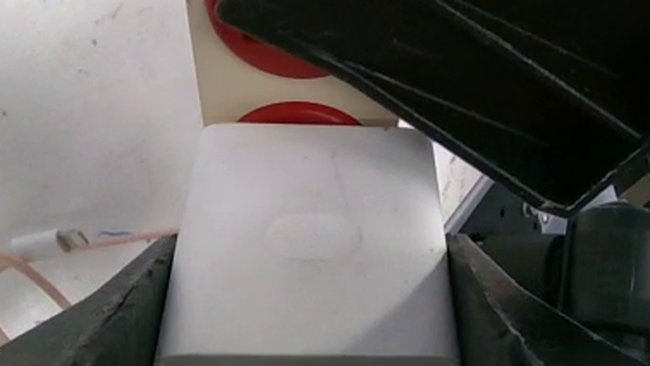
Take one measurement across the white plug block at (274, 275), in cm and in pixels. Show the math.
Physical size ≈ 5.0 cm
Opposite edges: (172, 275), (447, 275)
Size in pixels = 447 - 172 = 275 px
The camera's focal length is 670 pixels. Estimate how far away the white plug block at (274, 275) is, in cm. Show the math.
Distance from the camera = focal length × physical size / size in pixels = 670 × 5.0 / 275 = 12.2 cm
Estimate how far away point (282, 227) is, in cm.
12.7
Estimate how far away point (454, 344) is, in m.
0.117
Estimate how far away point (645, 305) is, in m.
0.352
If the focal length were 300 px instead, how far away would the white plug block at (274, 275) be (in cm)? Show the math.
Distance from the camera = focal length × physical size / size in pixels = 300 × 5.0 / 275 = 5.5 cm
